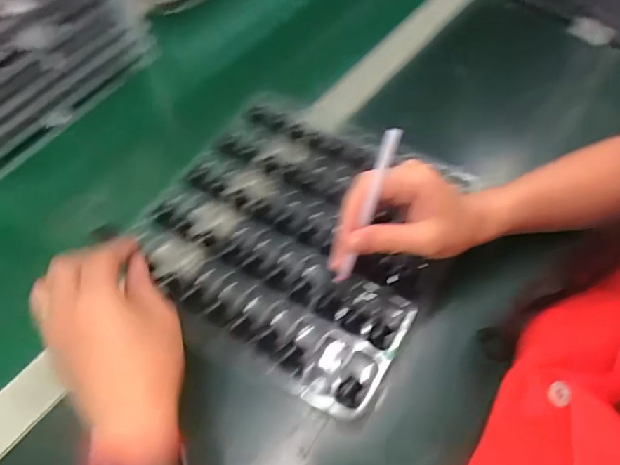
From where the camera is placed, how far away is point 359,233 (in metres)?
0.30

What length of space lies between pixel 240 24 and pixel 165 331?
76.4cm

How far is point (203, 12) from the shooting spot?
2.601 feet

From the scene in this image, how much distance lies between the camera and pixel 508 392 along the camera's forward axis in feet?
0.88

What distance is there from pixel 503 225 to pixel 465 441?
0.546ft

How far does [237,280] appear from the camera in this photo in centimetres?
36.6

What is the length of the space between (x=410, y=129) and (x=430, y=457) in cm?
37.9

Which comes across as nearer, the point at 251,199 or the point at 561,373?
the point at 561,373

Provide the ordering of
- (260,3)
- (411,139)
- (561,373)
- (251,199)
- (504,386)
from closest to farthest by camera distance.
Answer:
(561,373)
(504,386)
(251,199)
(411,139)
(260,3)

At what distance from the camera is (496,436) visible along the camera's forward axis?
0.829ft

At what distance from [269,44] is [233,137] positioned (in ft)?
2.25

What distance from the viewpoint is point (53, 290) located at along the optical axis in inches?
10.71

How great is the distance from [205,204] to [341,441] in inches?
9.24

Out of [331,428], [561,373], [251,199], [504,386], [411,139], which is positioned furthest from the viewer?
[411,139]

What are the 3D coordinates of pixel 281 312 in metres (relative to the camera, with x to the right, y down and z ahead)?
(-0.022, 0.064, 0.358)

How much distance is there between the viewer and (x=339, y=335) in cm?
34.5

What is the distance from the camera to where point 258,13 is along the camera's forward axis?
86.0 cm

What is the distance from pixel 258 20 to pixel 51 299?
77.5cm

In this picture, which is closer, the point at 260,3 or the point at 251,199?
the point at 251,199

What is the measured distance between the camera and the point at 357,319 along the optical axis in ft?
1.15

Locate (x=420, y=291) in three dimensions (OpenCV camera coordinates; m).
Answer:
(0.093, 0.049, 0.370)

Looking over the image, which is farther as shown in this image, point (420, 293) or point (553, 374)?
point (420, 293)

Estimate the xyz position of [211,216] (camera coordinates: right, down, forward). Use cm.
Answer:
(-8.9, -1.5, 40.9)
